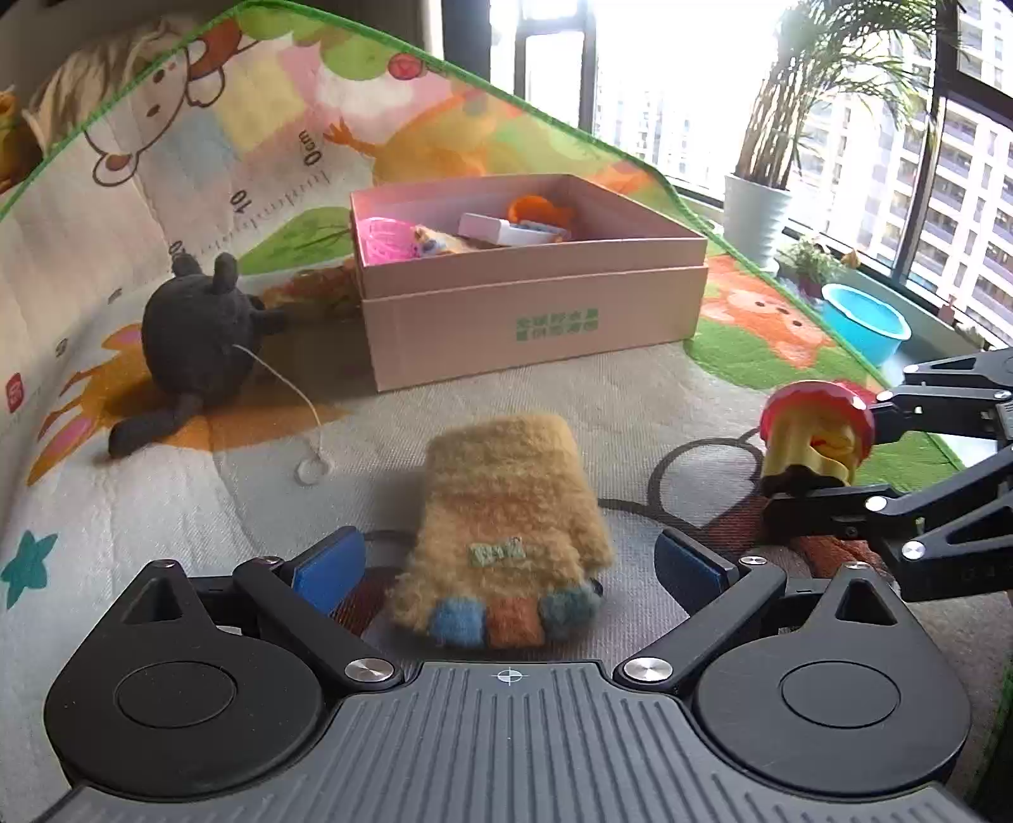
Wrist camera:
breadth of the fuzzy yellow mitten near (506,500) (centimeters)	6.5
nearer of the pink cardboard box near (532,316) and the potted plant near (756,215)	pink cardboard box
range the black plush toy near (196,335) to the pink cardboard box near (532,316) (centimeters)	16.8
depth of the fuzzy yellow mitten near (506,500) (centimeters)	15.3
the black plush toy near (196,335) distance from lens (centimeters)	18.8
